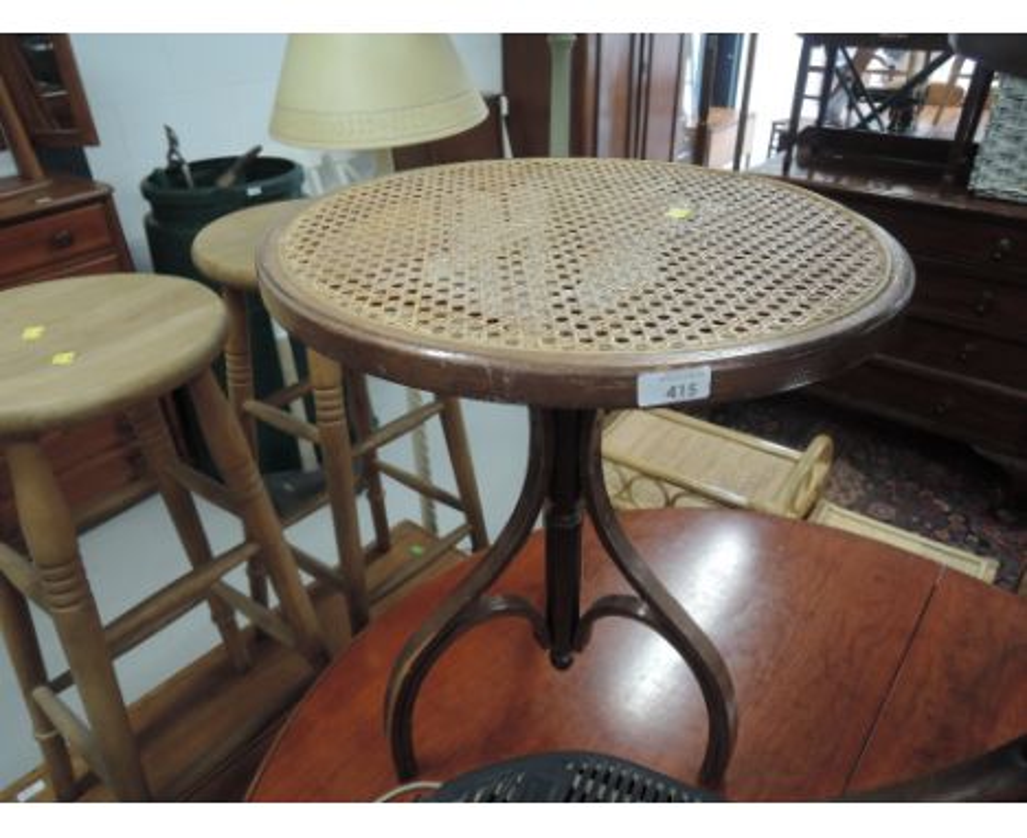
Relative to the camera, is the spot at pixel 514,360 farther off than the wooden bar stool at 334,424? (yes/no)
no
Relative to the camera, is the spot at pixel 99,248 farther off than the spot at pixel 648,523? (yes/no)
yes
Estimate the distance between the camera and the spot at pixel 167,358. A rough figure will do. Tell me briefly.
1.2 meters.
